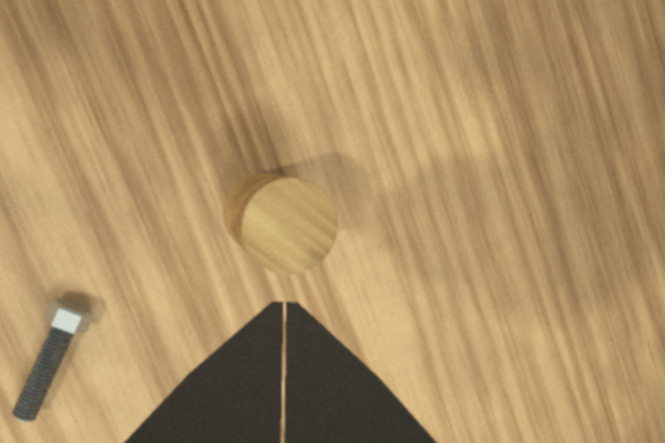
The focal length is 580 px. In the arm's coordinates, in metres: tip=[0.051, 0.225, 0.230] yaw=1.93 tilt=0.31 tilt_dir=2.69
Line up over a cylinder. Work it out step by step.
Cylinder: pixel (281, 222)
Going straight down, the gripper lands at: (225, 247)
Gap right in the picture ~ 0.014 m
Gap up in the picture ~ 0.020 m
Picture right, in the arm's axes = (cos(yaw), sin(yaw)) = (cos(1.93), sin(1.93)) = (-0.352, 0.936)
Picture up, in the arm's axes = (-sin(yaw), cos(yaw)) = (-0.936, -0.352)
Move = gap right * picture right + gap up * picture up = 0.014 * (-0.352, 0.936) + 0.020 * (-0.936, -0.352) = (-0.024, 0.006) m
New position = tip + move = (0.051, 0.225) + (-0.024, 0.006) = (0.027, 0.231) m
Distance to move = sqrt((-0.024)**2 + 0.006**2) = 0.025 m
Lined up already (within 0.02 m)? 0.025 >= 0.02, so no
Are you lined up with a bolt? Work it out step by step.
Bolt: pixel (51, 354)
Going straight down, the gripper lands at: (225, 247)
Gap right in the picture ~ -0.084 m
Gap up in the picture ~ -0.047 m
Picture right, in the arm's axes = (cos(yaw), sin(yaw)) = (cos(1.93), sin(1.93)) = (-0.352, 0.936)
Picture up, in the arm's axes = (-sin(yaw), cos(yaw)) = (-0.936, -0.352)
Move = gap right * picture right + gap up * picture up = -0.084 * (-0.352, 0.936) + (-0.047) * (-0.936, -0.352) = (0.074, -0.062) m
New position = tip + move = (0.051, 0.225) + (0.074, -0.062) = (0.125, 0.163) m
Distance to move = sqrt(0.074**2 + (-0.062)**2) = 0.097 m
Lined up (within 0.02 m)? 0.097 >= 0.02, so no
